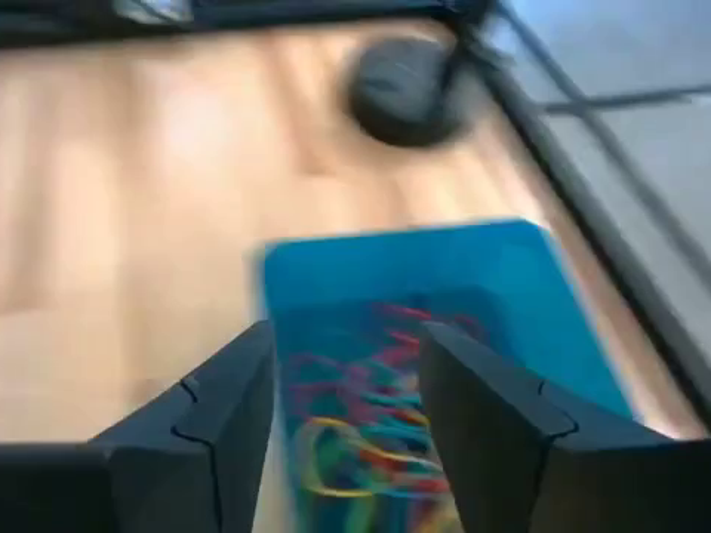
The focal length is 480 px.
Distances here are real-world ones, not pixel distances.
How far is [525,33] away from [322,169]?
81.81 inches

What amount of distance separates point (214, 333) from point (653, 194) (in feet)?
5.83

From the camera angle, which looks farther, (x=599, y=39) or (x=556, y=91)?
(x=599, y=39)

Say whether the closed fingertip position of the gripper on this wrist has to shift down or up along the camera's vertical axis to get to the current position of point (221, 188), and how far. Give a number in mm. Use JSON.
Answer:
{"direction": "up", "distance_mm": 80}

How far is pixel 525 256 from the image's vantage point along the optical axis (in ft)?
1.09

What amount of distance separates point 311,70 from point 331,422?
342 millimetres

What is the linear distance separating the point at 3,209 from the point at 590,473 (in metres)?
0.41

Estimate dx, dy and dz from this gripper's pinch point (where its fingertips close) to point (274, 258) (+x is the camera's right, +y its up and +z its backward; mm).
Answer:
(-48, 23, -172)

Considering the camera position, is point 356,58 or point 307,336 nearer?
point 307,336

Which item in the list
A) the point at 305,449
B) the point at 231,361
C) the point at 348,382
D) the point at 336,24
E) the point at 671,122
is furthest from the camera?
the point at 671,122

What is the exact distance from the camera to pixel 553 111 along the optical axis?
73.00 inches

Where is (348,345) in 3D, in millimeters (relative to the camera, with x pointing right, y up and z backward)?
(-5, -53, -322)

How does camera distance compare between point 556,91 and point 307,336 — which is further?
point 556,91

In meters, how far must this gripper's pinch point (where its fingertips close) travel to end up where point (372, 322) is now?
0.23

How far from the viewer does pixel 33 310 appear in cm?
30.1

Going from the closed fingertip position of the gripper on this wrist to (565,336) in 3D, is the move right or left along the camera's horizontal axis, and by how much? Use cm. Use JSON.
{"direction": "right", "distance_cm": 12.6}

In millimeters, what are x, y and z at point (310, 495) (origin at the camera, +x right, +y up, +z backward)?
(-25, -127, -266)

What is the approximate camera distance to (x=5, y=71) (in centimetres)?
41.1

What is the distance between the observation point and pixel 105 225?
0.34 meters

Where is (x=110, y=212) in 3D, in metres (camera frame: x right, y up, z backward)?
(-0.187, 0.041, -0.351)

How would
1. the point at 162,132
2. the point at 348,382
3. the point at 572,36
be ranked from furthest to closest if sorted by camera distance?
the point at 572,36 → the point at 162,132 → the point at 348,382

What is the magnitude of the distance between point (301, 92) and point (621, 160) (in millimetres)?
1641

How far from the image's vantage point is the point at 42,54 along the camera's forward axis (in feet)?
1.42

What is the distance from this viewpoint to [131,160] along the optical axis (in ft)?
1.25

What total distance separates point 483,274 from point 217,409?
1.029 ft

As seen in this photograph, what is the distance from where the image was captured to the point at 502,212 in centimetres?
41.1

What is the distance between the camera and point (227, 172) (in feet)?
1.28
